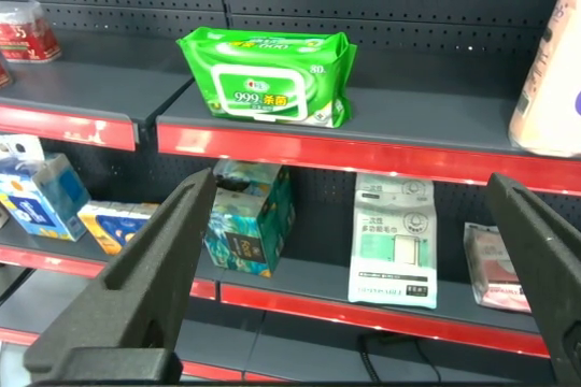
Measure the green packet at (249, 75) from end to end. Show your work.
Real size ≈ 17.9 cm
Endpoints: (192, 73), (346, 80)
Size in the image = √((346 - 192)² + (80 - 73)²) = 154 px
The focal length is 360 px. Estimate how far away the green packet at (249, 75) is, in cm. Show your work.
Distance from the camera = focal length · real size / size in the image = 360 · 17.9 / 154 = 41.8 cm
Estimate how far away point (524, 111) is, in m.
0.402
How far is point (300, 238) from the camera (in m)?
0.784
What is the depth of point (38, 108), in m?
0.473
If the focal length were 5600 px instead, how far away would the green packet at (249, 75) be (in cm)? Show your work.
Distance from the camera = focal length · real size / size in the image = 5600 · 17.9 / 154 = 650.9 cm
